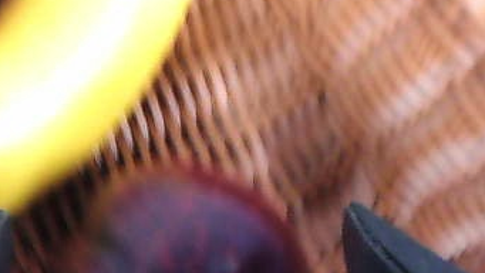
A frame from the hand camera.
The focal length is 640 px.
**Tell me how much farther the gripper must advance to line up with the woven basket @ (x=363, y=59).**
62 millimetres

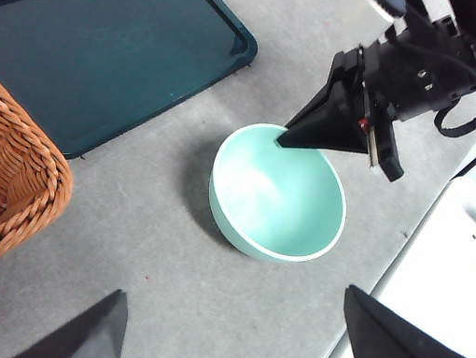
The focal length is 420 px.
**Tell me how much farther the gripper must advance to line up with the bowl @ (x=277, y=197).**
272 millimetres

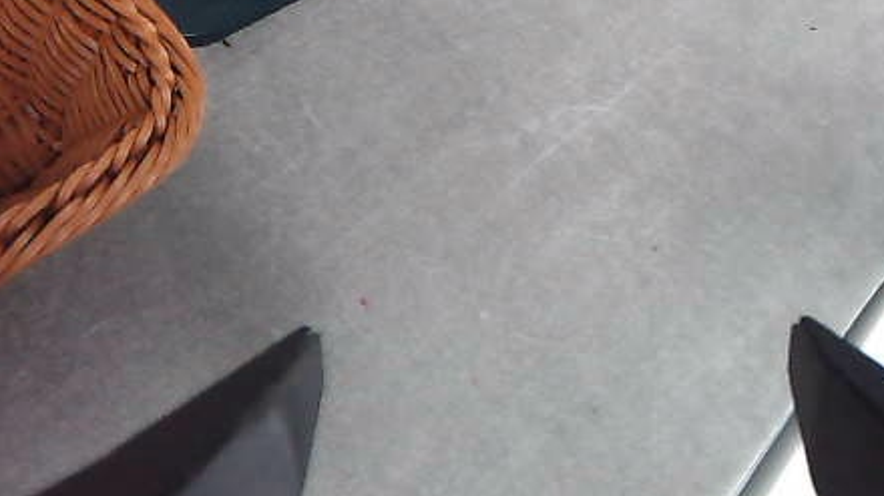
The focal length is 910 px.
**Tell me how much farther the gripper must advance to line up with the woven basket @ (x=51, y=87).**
171 millimetres

